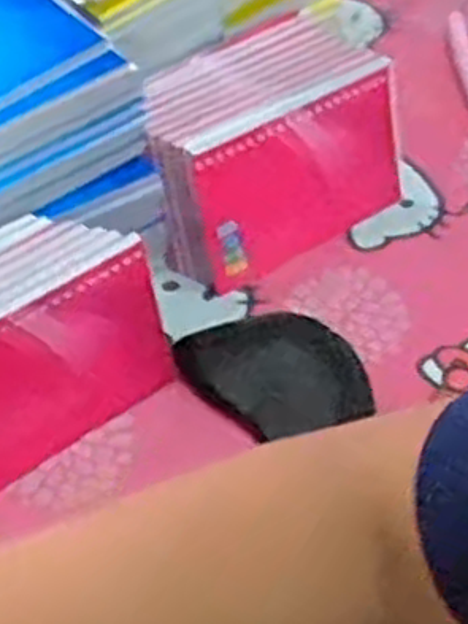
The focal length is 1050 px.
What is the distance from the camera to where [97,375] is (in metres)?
0.49

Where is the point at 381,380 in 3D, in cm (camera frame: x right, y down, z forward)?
(7.3, 3.4, 52.5)

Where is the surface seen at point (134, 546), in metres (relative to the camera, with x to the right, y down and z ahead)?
(-0.028, 0.066, 0.293)

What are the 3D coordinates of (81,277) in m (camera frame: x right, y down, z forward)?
(-0.066, -0.015, 0.451)

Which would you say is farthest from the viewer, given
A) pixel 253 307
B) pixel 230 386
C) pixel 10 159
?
pixel 253 307

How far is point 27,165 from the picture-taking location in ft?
1.50

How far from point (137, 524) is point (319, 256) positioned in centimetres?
29.7

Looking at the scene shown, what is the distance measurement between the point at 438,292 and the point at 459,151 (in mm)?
114

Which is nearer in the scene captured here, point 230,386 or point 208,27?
point 230,386

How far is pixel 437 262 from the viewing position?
1.889 feet

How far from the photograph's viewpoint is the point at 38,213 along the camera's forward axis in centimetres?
47.8

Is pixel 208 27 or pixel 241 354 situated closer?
pixel 241 354

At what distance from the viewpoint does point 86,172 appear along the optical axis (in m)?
0.49

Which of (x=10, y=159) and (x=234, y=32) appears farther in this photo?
(x=234, y=32)

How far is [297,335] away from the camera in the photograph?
509 mm

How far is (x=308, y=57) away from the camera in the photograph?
0.57 m

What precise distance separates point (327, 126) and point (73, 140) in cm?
14.6

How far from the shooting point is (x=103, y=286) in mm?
461

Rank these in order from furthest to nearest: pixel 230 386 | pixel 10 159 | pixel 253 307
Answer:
pixel 253 307, pixel 230 386, pixel 10 159

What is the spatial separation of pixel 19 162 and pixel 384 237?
22.1 centimetres

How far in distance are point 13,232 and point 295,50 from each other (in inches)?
7.89

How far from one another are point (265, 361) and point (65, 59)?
0.17 metres

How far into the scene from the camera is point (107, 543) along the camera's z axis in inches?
11.50
